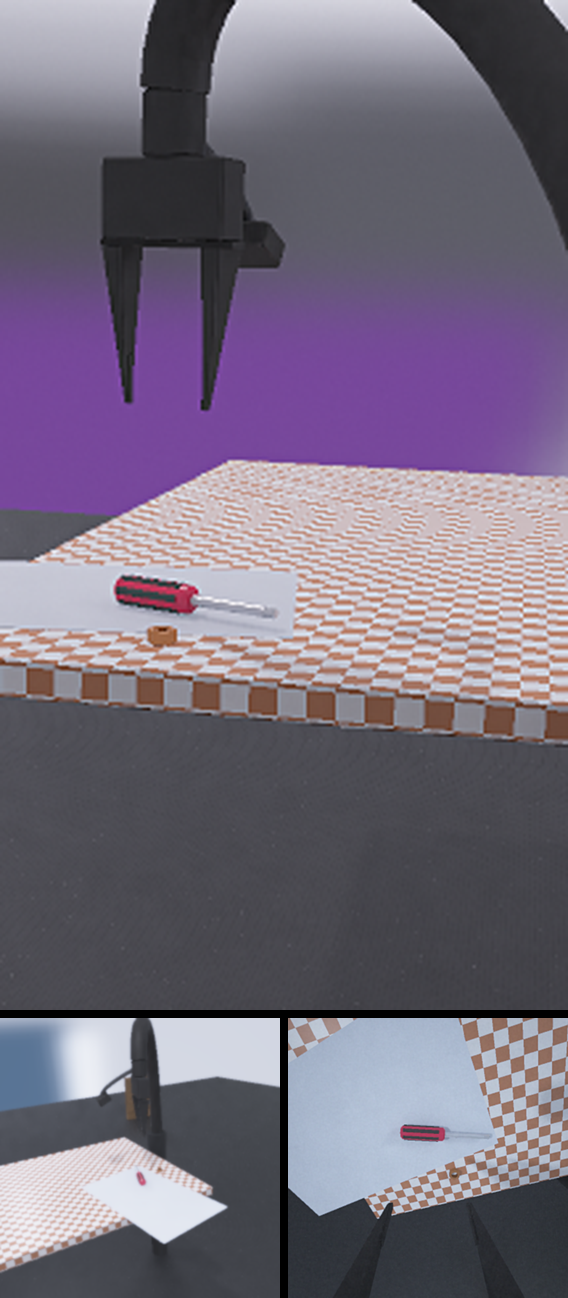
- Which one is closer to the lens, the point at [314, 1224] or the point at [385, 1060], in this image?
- The point at [385, 1060]
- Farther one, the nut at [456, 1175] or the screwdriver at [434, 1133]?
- The nut
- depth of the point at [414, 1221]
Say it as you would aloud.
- One hundred thirty-seven centimetres
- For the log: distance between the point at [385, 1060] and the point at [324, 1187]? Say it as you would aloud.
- Twenty-eight centimetres
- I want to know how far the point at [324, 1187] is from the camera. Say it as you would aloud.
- Thirty-six centimetres
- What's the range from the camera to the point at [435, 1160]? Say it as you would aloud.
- Thirty-three centimetres
